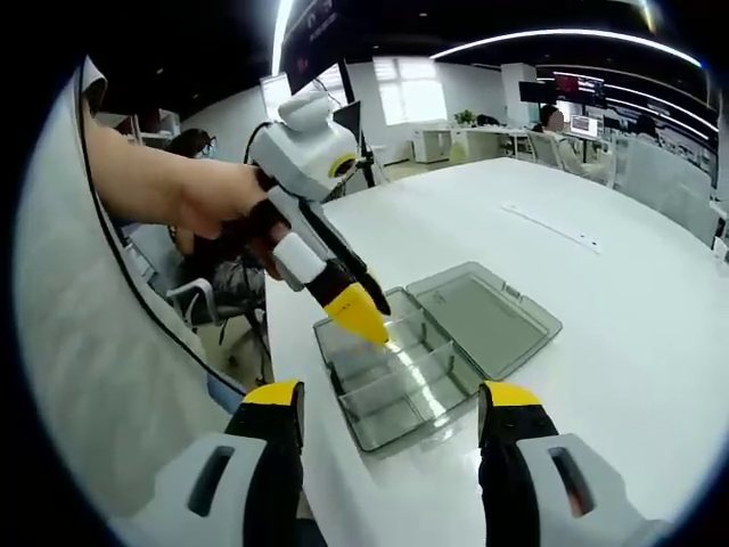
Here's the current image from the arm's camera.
Query: Now determine: the spot at pixel (435, 448) or the spot at pixel (489, 120), which is farther from the camera?
Result: spot at pixel (489, 120)
Query: How much distance lies between the spot at pixel (554, 163) and the spot at pixel (489, 120), point to point in millimeters? Leave out the unit.
Result: 3027
Query: Check whether the distance from the camera to the spot at pixel (383, 104) is below 8000 mm. (Y/N)
Result: Y
